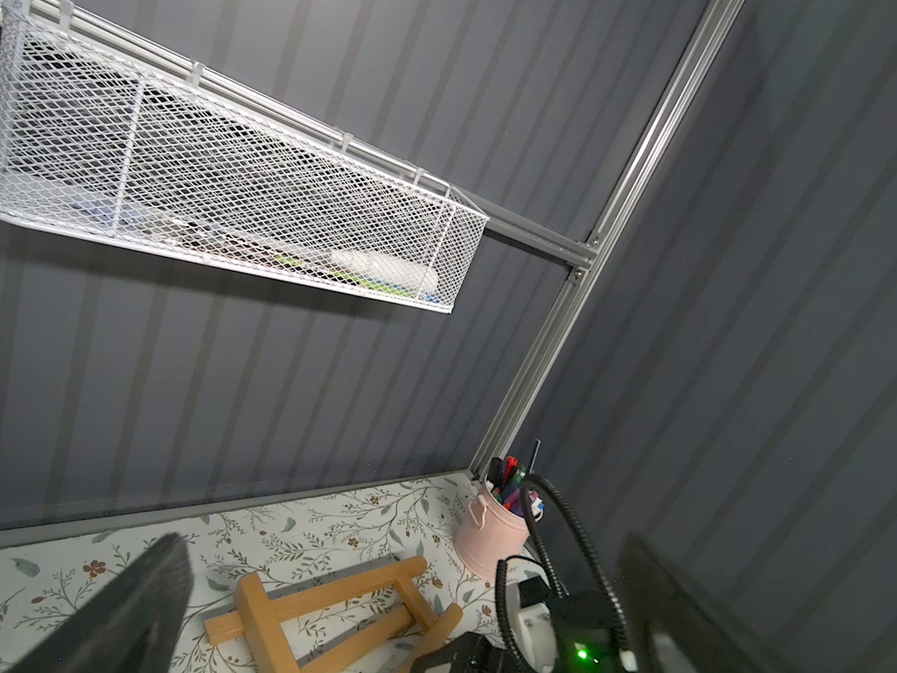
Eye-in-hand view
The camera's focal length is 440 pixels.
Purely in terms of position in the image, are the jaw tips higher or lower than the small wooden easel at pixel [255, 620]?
In the image, the jaw tips appear higher than the small wooden easel at pixel [255, 620].
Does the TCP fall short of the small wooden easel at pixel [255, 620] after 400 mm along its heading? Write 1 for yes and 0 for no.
0
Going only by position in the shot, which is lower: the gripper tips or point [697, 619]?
In the shot, point [697, 619] appears lower than the gripper tips.
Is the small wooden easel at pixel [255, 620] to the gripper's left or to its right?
Should be left.
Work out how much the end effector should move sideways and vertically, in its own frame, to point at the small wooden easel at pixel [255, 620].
Go 139 mm left and 351 mm down.
